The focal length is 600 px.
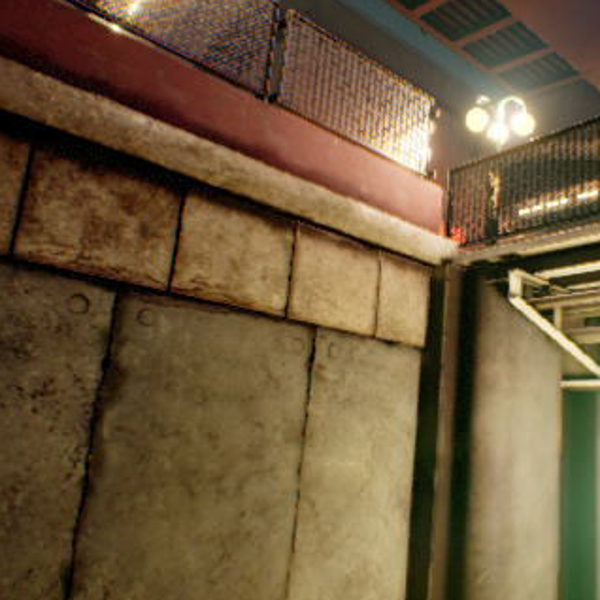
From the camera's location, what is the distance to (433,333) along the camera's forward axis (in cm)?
736

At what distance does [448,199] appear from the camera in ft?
26.5

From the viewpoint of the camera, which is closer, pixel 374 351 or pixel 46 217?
pixel 46 217

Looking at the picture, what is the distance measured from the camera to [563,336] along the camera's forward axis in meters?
6.92

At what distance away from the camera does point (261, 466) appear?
6.01m

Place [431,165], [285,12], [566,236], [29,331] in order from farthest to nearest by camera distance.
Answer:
[431,165] > [285,12] > [566,236] > [29,331]

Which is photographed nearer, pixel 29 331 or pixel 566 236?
pixel 29 331

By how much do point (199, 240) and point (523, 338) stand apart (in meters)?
4.11

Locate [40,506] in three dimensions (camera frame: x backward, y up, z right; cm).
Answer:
(-498, -156, -188)

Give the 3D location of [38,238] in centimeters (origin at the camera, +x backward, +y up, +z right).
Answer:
(-517, 46, -195)

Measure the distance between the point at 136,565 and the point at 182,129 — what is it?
3.93m

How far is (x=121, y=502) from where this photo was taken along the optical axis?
529 cm

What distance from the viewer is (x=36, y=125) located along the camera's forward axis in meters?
5.20

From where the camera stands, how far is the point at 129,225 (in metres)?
5.57

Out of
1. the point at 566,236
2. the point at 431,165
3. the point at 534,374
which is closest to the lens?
the point at 566,236

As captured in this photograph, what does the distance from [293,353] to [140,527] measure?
2.09 m

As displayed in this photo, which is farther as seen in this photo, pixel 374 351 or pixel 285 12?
pixel 285 12

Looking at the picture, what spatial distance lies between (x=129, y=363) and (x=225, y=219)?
161 cm

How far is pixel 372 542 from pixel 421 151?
17.0 feet

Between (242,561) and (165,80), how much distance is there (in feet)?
15.1

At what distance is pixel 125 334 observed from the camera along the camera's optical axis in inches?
215

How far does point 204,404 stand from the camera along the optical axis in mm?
5771

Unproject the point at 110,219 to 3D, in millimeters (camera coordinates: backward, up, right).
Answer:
(-5486, 661, -1519)
